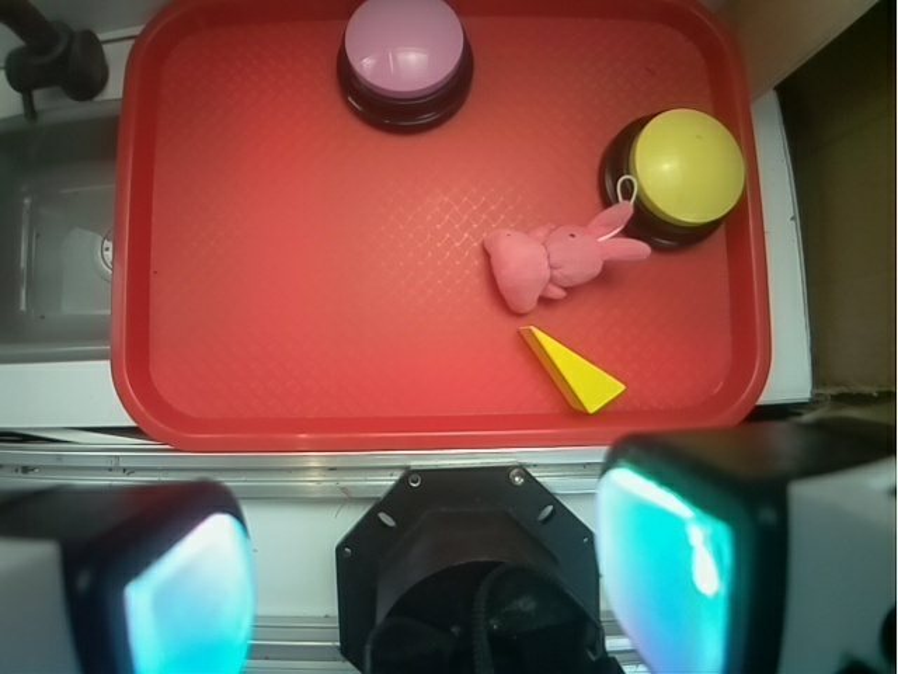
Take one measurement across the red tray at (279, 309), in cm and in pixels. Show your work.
Physical size: about 41.7 cm
Edges: (115, 226), (761, 226)
Apparent size = 761 - 115 = 646 px
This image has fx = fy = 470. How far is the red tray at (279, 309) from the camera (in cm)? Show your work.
Distance = focal length * physical size / apparent size = 470 * 41.7 / 646 = 30.3 cm
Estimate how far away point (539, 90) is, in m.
0.303
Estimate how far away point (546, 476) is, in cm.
28.7
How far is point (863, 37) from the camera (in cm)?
24.4
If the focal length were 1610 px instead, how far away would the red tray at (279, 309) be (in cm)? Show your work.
Distance = focal length * physical size / apparent size = 1610 * 41.7 / 646 = 103.9 cm
